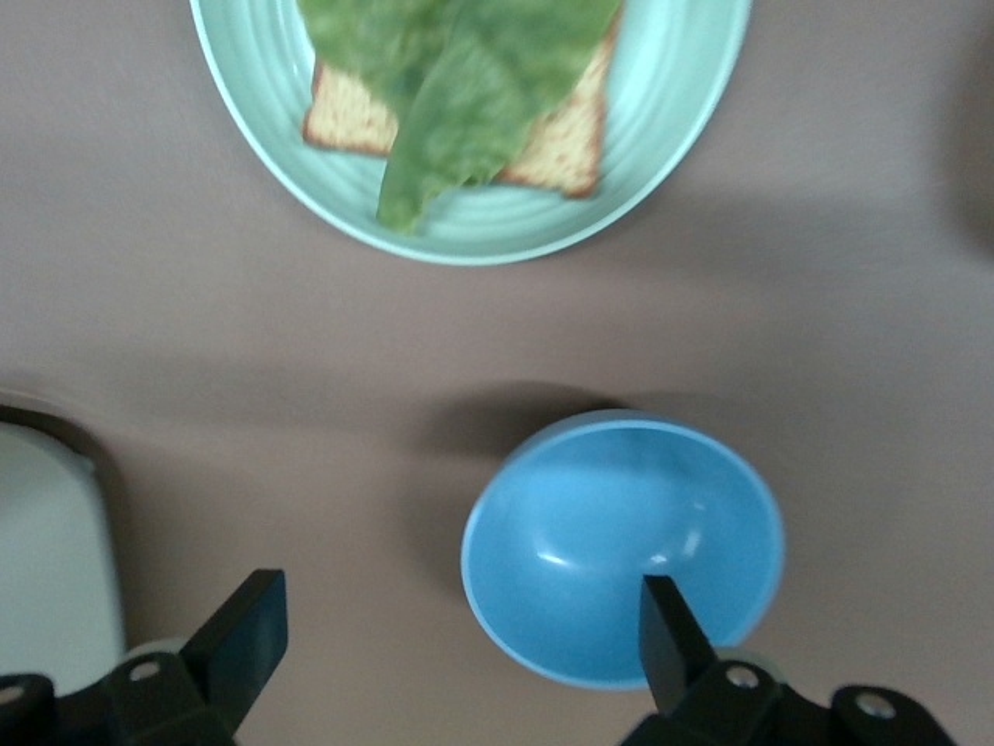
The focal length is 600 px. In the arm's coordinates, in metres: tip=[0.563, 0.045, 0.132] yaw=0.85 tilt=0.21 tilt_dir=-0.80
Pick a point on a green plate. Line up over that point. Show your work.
Green plate: at (677, 45)
Spot straight below the gripper: (485, 424)
Gap right in the picture ≈ 0.079 m
Gap up in the picture ≈ 0.161 m
Picture right, in the arm's axes = (cos(yaw), sin(yaw)) = (cos(0.85), sin(0.85)) = (0.660, 0.751)
Picture up, in the arm's axes = (-sin(yaw), cos(yaw)) = (-0.751, 0.660)
Move = gap right * picture right + gap up * picture up = 0.079 * (0.660, 0.751) + 0.161 * (-0.751, 0.660) = (-0.069, 0.166) m
Goal = tip + move = (0.563, 0.045) + (-0.069, 0.166) = (0.494, 0.211) m
Length of the move = sqrt((-0.069)^2 + 0.166^2) = 0.180 m
Lined up before moving (within 0.02 m)? 0.180 >= 0.02, so no
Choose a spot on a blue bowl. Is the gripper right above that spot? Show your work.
Blue bowl: at (618, 496)
Spot straight below the gripper: (485, 424)
Gap right in the picture ≈ 0.066 m
Gap up in the picture ≈ -0.038 m
Picture right, in the arm's axes = (cos(yaw), sin(yaw)) = (cos(0.85), sin(0.85)) = (0.660, 0.751)
Picture up, in the arm's axes = (-sin(yaw), cos(yaw)) = (-0.751, 0.660)
Move = gap right * picture right + gap up * picture up = 0.066 * (0.660, 0.751) + (-0.038) * (-0.751, 0.660) = (0.072, 0.024) m
Goal = tip + move = (0.563, 0.045) + (0.072, 0.024) = (0.635, 0.069) m
Length of the move = sqrt(0.072^2 + 0.024^2) = 0.076 m
Lined up (within 0.02 m)? 0.076 >= 0.02, so no
